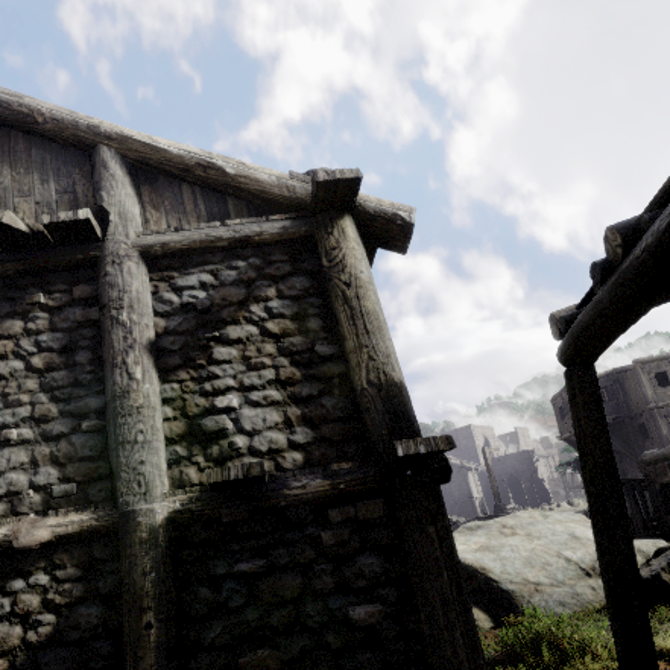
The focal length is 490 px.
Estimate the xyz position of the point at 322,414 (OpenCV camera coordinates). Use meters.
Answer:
(-0.13, 0.79, 4.74)

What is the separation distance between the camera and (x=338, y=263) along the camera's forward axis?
17.5 ft

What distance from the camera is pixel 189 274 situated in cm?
532

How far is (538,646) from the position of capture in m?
7.43

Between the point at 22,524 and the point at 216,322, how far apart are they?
260 cm

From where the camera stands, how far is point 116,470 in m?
4.19

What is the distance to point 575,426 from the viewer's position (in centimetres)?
725

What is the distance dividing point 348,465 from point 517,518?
11404 mm

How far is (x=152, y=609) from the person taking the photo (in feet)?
12.0

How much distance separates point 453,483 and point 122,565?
46787 mm

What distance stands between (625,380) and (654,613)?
24.7 m

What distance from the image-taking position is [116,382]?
451 centimetres

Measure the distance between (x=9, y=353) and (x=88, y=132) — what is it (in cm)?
280

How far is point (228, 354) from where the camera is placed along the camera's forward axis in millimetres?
4902

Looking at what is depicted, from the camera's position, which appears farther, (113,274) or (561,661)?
(561,661)

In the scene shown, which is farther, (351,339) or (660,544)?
(660,544)

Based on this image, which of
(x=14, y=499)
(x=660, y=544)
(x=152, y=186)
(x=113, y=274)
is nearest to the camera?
(x=14, y=499)

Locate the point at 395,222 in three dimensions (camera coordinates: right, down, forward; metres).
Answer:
(0.65, -1.22, 5.69)

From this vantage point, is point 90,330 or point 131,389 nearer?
point 131,389

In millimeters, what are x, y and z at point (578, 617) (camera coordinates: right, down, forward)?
(4983, 5834, 9764)

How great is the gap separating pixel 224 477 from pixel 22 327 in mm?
2842

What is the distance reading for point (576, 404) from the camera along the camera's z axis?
725cm

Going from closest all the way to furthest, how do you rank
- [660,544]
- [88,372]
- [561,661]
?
[88,372] < [561,661] < [660,544]
